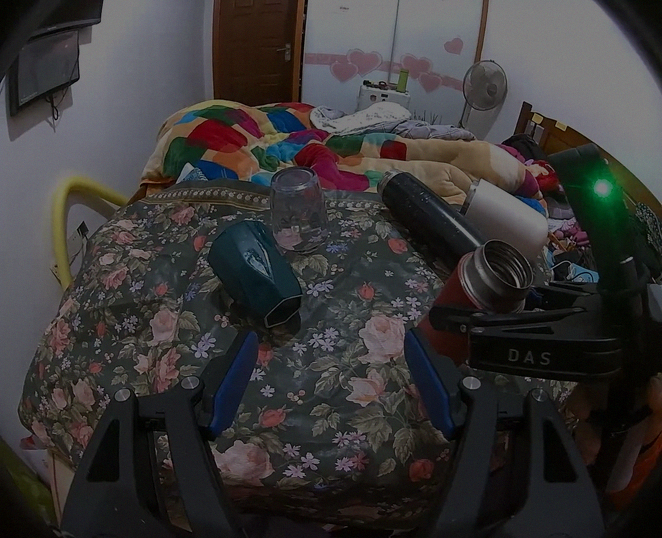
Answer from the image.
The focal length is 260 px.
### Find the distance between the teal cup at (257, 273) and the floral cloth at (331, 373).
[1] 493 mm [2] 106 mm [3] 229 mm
2

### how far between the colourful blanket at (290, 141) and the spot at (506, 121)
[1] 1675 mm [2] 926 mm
1

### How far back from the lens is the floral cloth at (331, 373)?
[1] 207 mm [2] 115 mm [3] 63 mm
1

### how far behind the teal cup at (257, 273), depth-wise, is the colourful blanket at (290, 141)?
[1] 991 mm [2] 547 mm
2

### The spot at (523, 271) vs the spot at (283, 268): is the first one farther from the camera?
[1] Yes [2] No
2

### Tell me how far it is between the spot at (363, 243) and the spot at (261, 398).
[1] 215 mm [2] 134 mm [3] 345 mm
1

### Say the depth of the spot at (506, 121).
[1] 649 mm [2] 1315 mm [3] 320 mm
2

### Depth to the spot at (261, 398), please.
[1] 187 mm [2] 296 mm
1

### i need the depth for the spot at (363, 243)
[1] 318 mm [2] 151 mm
1

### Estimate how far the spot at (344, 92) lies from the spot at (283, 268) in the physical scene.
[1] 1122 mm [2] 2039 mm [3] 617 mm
2

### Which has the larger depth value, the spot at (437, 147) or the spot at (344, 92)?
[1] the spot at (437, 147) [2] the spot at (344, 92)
2

